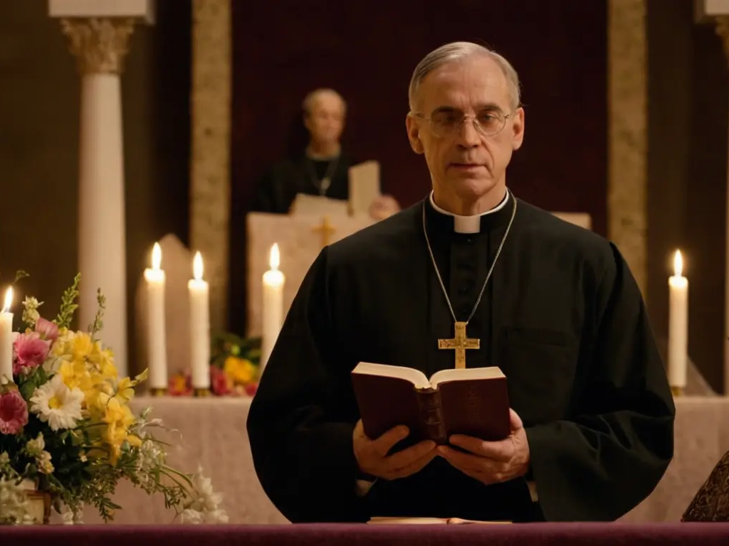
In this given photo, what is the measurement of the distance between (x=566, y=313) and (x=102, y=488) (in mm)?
1183

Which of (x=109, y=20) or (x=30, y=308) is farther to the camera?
(x=109, y=20)

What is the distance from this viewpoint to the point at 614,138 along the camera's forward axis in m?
9.55

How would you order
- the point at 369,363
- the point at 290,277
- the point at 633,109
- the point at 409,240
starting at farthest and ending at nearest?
the point at 633,109
the point at 290,277
the point at 409,240
the point at 369,363

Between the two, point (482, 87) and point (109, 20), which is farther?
point (109, 20)

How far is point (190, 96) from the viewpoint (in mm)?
10207

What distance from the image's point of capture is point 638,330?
3305 millimetres

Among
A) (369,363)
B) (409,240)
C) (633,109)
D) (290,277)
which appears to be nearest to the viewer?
(369,363)

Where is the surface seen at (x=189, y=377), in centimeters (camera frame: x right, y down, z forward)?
(-77, 46, 685)

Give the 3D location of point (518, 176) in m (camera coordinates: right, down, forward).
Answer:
(0.98, -0.61, 9.80)

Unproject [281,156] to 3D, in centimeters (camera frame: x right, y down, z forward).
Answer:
(-53, -75, 990)

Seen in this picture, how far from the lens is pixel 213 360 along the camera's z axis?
730 cm

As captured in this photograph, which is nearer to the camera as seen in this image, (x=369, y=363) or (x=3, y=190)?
(x=369, y=363)

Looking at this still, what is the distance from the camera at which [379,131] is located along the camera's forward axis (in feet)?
32.7

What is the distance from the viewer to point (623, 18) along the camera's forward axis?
9538 mm

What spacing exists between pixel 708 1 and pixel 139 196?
3890 mm

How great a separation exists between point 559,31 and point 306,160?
1817 mm

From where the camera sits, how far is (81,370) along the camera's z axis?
3.61 metres

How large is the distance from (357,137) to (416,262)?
6.50 metres

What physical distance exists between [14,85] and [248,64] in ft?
5.46

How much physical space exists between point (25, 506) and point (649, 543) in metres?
1.61

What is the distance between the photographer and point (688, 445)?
500 cm

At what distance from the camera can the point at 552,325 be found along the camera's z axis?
11.0 ft
